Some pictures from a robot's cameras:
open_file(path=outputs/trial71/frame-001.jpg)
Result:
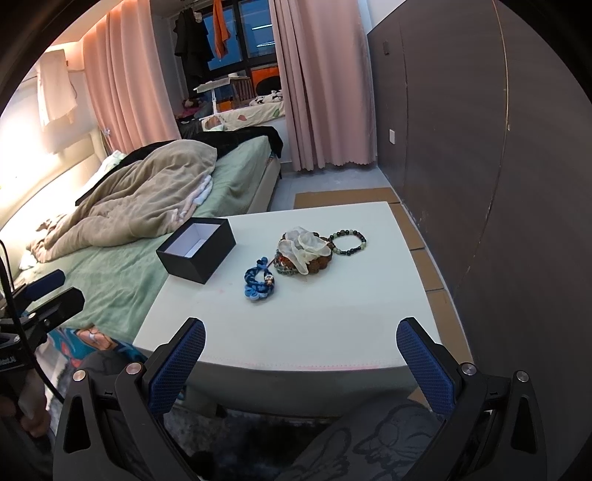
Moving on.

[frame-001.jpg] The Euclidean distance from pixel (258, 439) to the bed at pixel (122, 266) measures 590 mm.
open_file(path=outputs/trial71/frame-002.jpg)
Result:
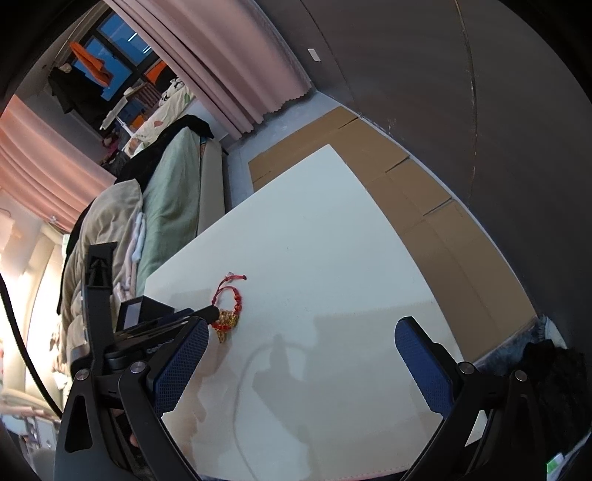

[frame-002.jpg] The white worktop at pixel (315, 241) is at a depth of 235 mm.
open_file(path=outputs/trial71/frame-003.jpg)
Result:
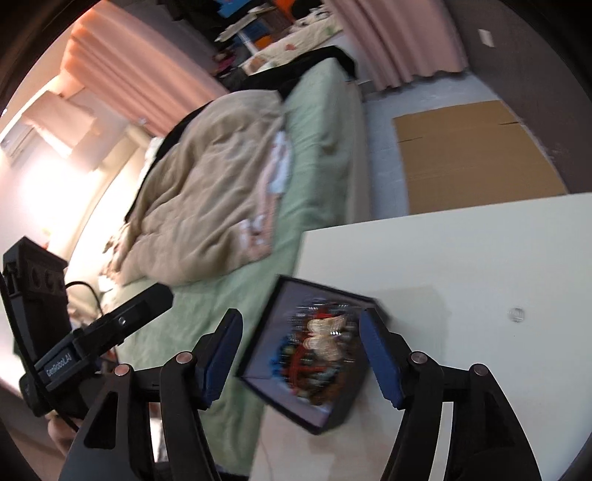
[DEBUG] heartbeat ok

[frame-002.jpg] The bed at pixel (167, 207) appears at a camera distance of 626 mm.
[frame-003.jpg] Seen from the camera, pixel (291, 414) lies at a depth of 153 mm.
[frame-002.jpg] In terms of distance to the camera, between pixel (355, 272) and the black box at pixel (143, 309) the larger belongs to the black box at pixel (143, 309).
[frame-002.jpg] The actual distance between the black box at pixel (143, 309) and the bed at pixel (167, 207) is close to 474 mm.
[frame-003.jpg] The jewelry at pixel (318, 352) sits 193 mm from the camera.
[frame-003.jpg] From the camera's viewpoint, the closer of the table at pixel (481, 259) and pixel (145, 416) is pixel (145, 416).
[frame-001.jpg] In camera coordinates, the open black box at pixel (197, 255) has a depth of 344 mm.
